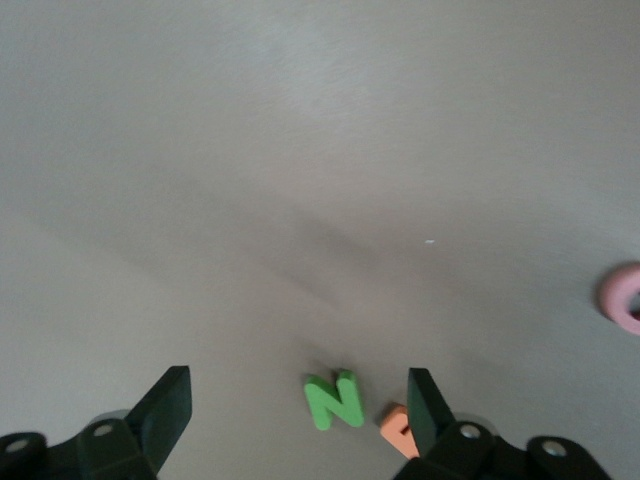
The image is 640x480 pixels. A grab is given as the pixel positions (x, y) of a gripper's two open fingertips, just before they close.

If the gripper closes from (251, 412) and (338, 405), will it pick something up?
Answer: No

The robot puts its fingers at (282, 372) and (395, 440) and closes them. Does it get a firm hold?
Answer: No

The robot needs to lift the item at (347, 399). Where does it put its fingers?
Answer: [[294, 404], [379, 392]]

